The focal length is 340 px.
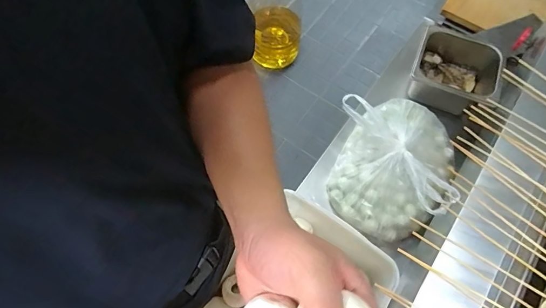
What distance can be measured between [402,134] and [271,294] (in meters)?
0.46

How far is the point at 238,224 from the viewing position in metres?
0.27

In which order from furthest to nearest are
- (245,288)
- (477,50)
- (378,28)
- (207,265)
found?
(378,28) > (477,50) > (207,265) > (245,288)

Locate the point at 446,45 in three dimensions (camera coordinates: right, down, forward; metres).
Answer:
(0.386, -0.240, 0.747)

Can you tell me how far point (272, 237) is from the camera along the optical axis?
0.24 m

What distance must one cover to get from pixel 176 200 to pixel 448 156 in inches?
21.37

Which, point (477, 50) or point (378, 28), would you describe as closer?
point (477, 50)

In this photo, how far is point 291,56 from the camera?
5.596ft

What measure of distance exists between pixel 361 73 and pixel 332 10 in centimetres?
49.1

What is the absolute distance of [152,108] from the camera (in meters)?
0.33

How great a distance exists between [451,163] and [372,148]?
15.8 cm

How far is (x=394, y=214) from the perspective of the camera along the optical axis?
1.989 feet

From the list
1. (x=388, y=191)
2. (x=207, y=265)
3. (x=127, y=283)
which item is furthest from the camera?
(x=388, y=191)

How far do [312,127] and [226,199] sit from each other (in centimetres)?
137.9

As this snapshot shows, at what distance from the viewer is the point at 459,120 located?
2.356 ft

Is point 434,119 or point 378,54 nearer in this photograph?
point 434,119

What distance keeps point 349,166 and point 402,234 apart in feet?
0.51

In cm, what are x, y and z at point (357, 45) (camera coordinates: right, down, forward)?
(44.7, -57.2, 177.1)

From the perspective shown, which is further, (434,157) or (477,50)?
(477,50)

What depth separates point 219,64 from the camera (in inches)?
13.30

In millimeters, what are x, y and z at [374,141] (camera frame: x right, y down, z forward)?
(190, -23, 631)

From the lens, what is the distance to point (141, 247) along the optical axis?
0.31 metres

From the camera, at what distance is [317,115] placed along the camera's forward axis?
163.5 centimetres
